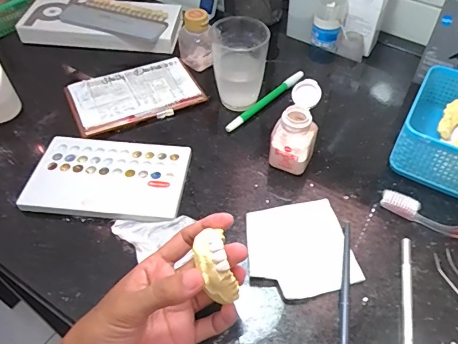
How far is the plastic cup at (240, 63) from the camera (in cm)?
48.2
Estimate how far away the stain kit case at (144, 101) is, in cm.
50.2
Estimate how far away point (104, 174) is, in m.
0.409
